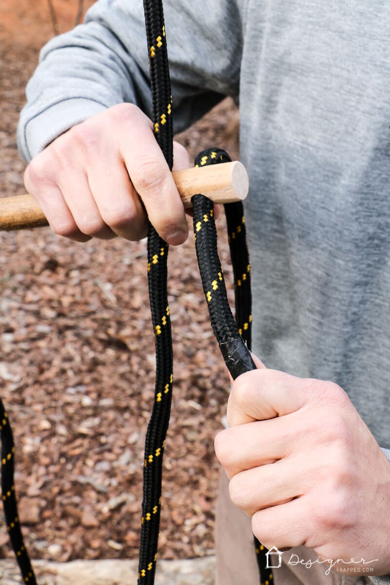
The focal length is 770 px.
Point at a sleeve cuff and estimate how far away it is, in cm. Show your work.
Position in the image: (53, 124)
Opposite edges: (18, 146), (93, 99)
Apparent size = √((93 - 18)² + (146 - 99)²) = 89 px
True size ≈ 7.8 cm
Depth = focal length · true size / apparent size = 770 · 7.8 / 89 = 67.5 cm
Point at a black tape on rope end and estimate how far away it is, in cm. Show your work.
Position in the image: (237, 357)
Opposite edges: (228, 341), (244, 372)
Apparent size = √((244 - 228)² + (372 - 341)²) = 35 px
True size ≈ 2.5 cm
Depth = focal length · true size / apparent size = 770 · 2.5 / 35 = 55.0 cm
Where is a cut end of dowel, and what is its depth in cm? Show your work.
Position in the image: (240, 180)
Opposite edges: (237, 160), (243, 200)
Apparent size = √((243 - 237)² + (200 - 160)²) = 40 px
True size ≈ 3.0 cm
Depth = focal length · true size / apparent size = 770 · 3.0 / 40 = 57.8 cm
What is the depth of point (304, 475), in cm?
48.3
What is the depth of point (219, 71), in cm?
75.2
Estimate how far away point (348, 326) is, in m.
0.685
